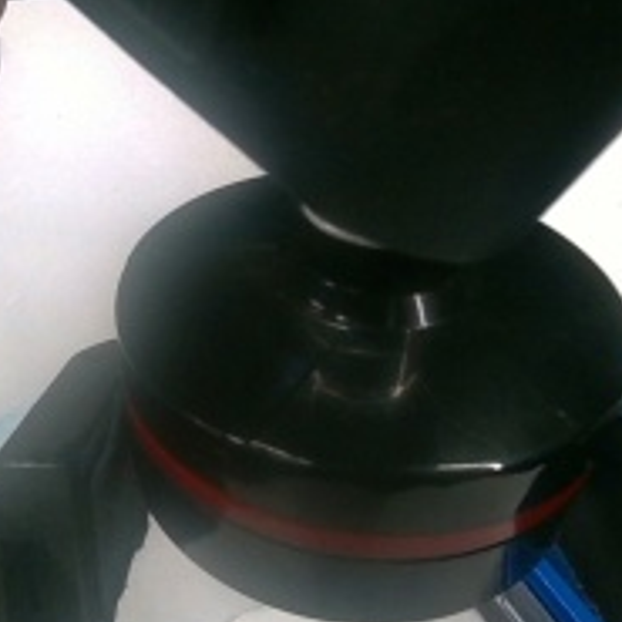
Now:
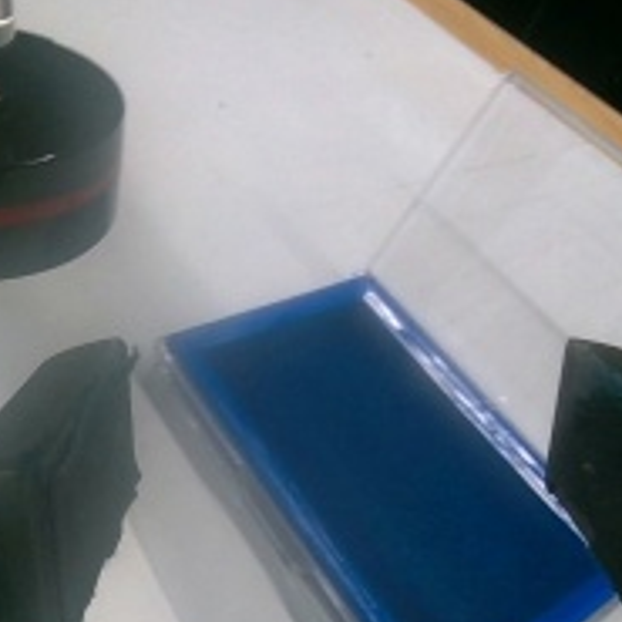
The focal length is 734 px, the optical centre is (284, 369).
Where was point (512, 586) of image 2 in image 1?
out of view
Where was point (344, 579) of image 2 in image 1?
out of view
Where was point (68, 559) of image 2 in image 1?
on the gripper
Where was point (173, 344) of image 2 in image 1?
hidden
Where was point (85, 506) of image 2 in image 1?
on the gripper
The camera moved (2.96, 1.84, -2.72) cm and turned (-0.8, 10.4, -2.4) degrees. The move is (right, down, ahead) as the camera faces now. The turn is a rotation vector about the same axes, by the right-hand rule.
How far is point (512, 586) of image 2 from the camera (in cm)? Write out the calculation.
Same point in image 1: out of view, so can't triangulate
Depth by eye ≈ 19.5 cm
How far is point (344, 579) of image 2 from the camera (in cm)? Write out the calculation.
Same point in image 1: out of view, so can't triangulate
Depth by eye ≈ 18.5 cm
